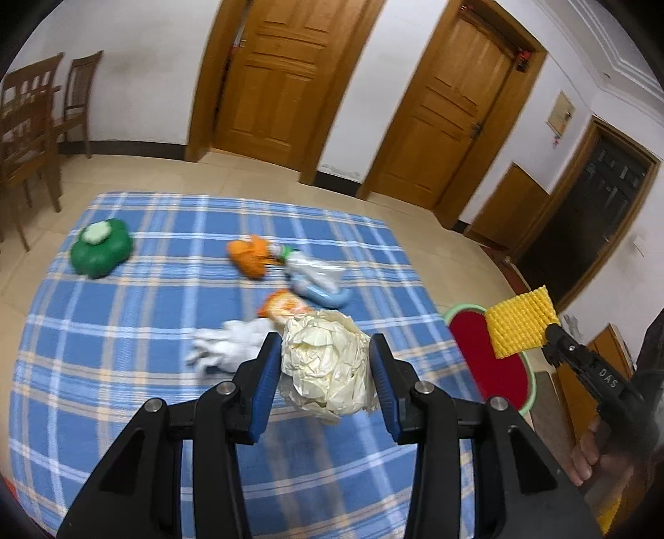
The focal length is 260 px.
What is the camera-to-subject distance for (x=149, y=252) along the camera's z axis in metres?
0.263

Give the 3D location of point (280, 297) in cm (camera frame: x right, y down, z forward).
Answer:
(-5.0, 2.4, 26.2)

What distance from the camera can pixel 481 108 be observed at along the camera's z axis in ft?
5.096

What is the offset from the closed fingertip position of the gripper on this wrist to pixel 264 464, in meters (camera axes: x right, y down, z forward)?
(-0.052, 0.118, 0.028)

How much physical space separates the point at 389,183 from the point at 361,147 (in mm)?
550

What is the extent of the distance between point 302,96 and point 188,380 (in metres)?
1.909

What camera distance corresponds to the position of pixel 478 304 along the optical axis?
4.834 feet

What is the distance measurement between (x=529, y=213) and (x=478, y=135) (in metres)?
0.984

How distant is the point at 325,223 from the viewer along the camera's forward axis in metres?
0.433

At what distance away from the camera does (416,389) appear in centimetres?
7.5

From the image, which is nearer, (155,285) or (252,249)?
(155,285)

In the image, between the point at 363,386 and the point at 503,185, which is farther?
the point at 503,185

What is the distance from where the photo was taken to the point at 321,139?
1564mm

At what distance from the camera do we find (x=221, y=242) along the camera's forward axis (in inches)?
12.54

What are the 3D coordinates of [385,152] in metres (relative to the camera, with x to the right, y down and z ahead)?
(0.408, -0.874, 1.654)

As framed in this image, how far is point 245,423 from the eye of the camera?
0.065 metres

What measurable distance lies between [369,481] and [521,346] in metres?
0.185

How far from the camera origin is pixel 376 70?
3.981 ft

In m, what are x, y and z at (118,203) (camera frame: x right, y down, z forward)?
(-0.341, -0.114, 0.296)

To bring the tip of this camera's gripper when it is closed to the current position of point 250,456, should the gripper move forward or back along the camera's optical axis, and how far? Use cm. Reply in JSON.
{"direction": "forward", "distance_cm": 3.0}

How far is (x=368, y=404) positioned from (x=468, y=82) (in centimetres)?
234.5

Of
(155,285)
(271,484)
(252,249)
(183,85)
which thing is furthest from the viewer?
(183,85)

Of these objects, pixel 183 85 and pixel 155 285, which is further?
pixel 183 85

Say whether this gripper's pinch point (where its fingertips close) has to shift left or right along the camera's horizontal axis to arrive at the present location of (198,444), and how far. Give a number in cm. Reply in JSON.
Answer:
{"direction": "left", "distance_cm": 3.4}

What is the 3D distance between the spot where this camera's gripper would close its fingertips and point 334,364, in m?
0.025

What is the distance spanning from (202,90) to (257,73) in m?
0.448

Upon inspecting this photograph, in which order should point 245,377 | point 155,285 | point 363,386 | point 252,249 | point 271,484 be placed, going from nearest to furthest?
point 245,377 → point 363,386 → point 271,484 → point 155,285 → point 252,249
